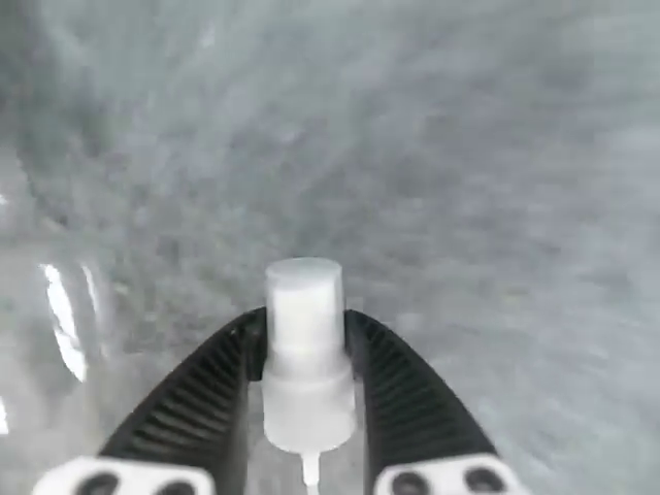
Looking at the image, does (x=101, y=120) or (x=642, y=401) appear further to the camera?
(x=642, y=401)

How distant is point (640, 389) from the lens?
16.6cm

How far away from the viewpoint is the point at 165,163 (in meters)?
0.125

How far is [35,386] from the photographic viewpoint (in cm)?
13.9

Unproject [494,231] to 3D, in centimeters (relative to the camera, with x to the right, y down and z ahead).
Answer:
(4.7, -0.5, 14.1)

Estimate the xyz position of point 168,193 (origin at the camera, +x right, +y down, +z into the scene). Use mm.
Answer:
(-47, -15, 127)

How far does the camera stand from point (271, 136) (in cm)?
12.6

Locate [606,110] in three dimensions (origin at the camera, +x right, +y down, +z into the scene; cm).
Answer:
(7.7, -3.9, 13.4)

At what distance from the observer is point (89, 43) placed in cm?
11.5

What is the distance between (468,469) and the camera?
78mm

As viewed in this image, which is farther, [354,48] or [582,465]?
[582,465]

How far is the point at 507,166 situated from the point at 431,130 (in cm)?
2.6

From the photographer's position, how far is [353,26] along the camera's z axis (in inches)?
4.72

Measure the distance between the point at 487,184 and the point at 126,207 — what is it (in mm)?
102

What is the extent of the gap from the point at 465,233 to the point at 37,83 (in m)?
0.122

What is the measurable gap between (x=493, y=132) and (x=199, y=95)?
0.081 m

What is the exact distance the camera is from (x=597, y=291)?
152 mm

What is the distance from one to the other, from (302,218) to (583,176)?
0.278 feet

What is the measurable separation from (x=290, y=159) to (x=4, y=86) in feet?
0.239

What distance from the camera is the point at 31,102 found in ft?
0.384
